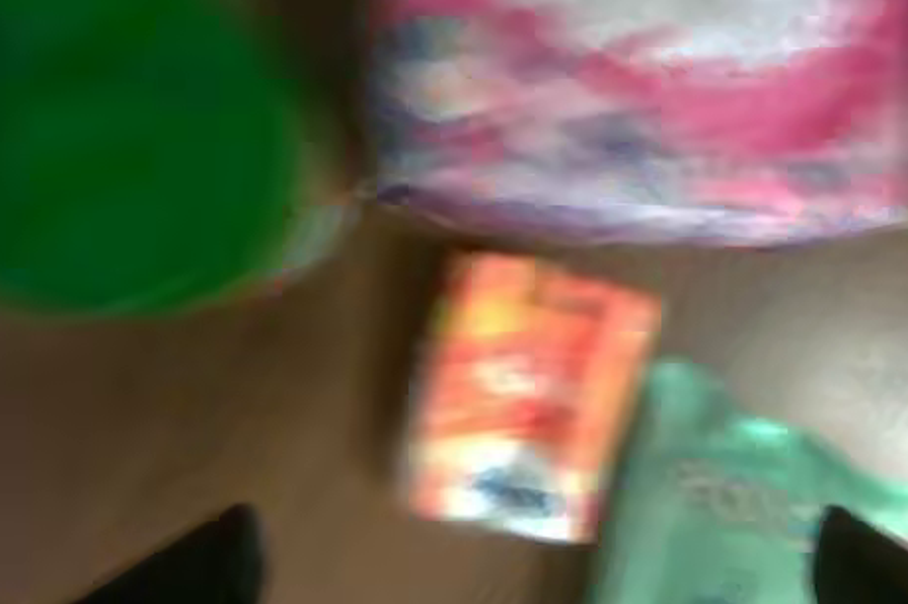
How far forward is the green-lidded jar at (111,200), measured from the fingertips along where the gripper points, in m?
0.034 m.
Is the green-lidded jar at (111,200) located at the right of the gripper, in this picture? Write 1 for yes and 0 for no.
0
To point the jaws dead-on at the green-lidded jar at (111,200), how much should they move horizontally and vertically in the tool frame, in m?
0.071 m to the left; 0.042 m up.
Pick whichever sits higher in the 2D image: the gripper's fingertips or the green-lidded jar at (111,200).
The green-lidded jar at (111,200).
